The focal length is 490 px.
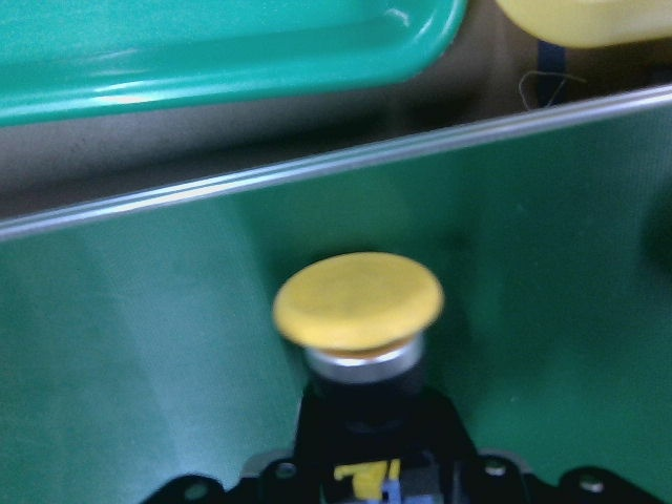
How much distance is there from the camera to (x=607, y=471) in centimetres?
10.5

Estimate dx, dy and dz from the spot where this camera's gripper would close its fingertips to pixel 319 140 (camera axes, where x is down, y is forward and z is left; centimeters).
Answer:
(-10.1, 2.7, 1.9)

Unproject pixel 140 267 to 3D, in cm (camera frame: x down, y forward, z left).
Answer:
(0.4, 13.3, 5.4)

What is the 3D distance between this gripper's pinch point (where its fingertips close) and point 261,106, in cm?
12.1

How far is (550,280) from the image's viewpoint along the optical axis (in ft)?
0.42

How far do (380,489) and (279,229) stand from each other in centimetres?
6.8

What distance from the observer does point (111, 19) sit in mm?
171

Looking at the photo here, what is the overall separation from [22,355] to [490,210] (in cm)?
13.8

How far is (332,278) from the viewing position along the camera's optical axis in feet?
0.40

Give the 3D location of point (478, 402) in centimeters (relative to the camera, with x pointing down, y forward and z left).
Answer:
(4.4, 14.2, -4.1)

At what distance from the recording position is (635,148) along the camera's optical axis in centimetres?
11.9

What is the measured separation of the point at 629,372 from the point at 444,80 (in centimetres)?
11.5

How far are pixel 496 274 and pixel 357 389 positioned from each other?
47 millimetres

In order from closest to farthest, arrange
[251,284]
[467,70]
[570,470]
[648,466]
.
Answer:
[570,470] < [251,284] < [648,466] < [467,70]

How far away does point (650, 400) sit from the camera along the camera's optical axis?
142mm

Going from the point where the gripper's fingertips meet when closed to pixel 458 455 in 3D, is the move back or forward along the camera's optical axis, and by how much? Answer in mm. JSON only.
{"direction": "back", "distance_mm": 39}

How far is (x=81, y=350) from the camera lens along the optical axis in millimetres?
142

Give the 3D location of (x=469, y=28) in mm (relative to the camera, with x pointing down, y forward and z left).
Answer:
(-79, 174, -47)

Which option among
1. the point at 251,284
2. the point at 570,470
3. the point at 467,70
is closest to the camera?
the point at 570,470

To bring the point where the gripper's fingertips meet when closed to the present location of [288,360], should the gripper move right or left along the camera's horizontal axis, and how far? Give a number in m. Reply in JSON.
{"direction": "left", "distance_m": 0.026}

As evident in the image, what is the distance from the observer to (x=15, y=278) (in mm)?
133

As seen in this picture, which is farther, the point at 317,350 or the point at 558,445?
the point at 558,445

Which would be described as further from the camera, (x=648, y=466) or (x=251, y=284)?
(x=648, y=466)

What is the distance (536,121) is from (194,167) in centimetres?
12.7

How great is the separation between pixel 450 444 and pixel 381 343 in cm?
3.7

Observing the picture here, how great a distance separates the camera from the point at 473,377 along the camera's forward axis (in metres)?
0.14

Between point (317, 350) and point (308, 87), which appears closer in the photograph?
point (317, 350)
